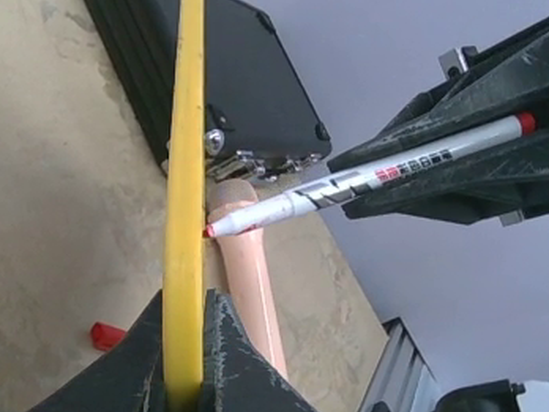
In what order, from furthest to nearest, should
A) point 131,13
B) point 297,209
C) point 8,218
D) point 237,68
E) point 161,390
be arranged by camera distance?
point 237,68 → point 131,13 → point 8,218 → point 297,209 → point 161,390

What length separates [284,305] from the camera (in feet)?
1.953

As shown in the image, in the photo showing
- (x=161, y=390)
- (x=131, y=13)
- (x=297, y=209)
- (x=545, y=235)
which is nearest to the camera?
(x=161, y=390)

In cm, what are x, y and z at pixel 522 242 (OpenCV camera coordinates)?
(29.6, 4.3, 75.8)

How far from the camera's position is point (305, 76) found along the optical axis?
795 mm

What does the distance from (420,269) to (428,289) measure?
0.029 m

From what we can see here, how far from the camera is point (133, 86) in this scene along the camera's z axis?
0.523 m

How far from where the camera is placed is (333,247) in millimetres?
775

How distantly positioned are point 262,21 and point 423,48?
7.68 inches

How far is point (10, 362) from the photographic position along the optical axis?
309 millimetres

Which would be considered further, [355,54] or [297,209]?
[355,54]

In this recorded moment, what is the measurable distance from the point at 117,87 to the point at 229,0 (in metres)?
0.229

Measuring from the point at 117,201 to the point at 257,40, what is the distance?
332 mm

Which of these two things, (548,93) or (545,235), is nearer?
(548,93)

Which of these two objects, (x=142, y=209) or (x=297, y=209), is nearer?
(x=297, y=209)

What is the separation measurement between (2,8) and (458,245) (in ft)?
1.914

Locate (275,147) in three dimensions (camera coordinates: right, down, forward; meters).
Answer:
(0.000, -0.056, 0.596)

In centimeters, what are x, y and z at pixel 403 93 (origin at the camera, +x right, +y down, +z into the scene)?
(15.5, -13.6, 75.8)

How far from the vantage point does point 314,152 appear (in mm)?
692

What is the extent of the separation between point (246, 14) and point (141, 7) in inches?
8.87

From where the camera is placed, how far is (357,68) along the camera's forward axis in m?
0.772

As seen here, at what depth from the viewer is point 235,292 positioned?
500mm

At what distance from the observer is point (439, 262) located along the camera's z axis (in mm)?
795
